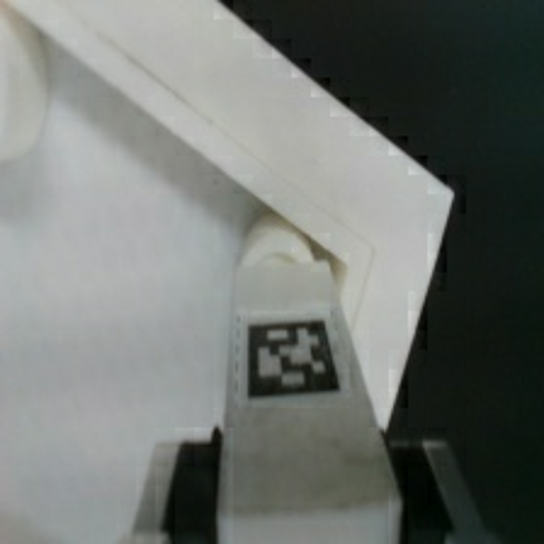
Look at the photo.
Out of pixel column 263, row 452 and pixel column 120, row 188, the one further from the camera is pixel column 120, row 188.
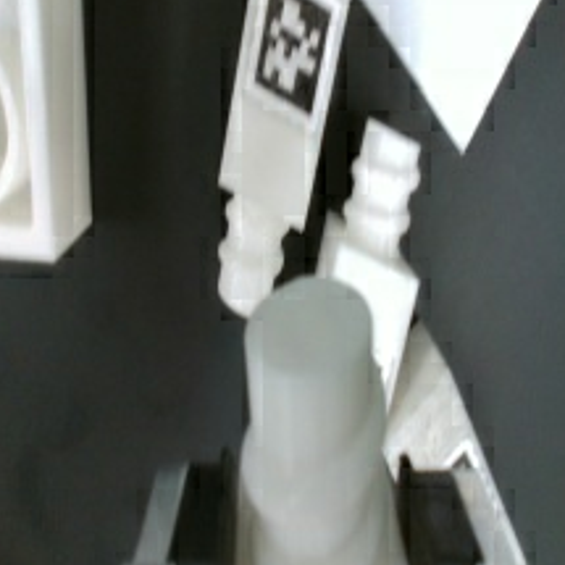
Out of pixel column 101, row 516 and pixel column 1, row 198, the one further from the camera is pixel column 101, row 516.
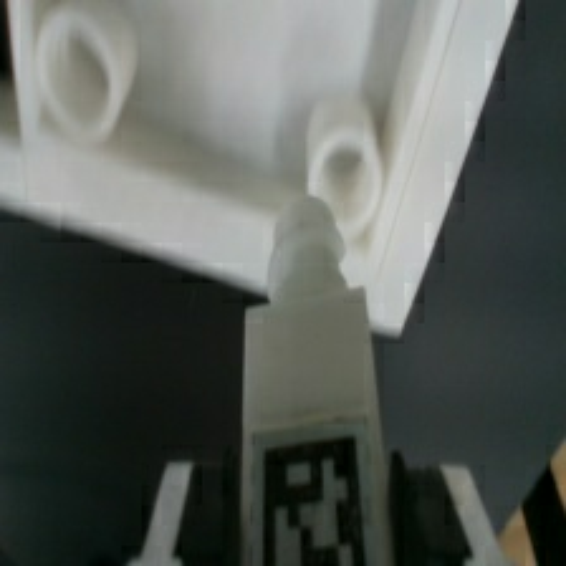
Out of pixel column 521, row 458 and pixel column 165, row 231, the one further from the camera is pixel column 521, row 458.
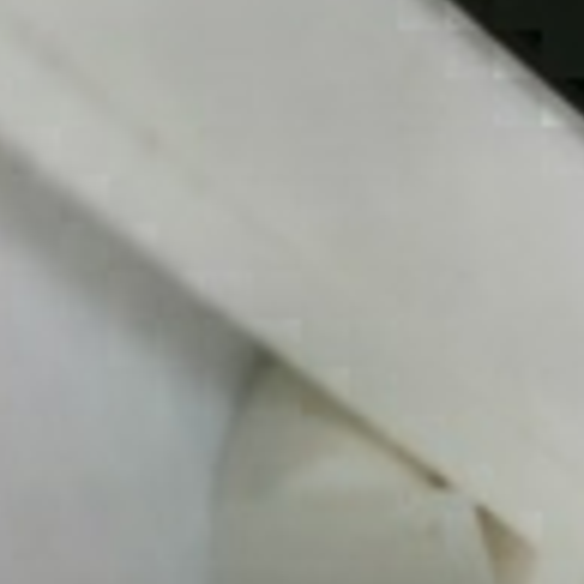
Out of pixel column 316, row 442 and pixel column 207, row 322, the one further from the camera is pixel column 207, row 322.
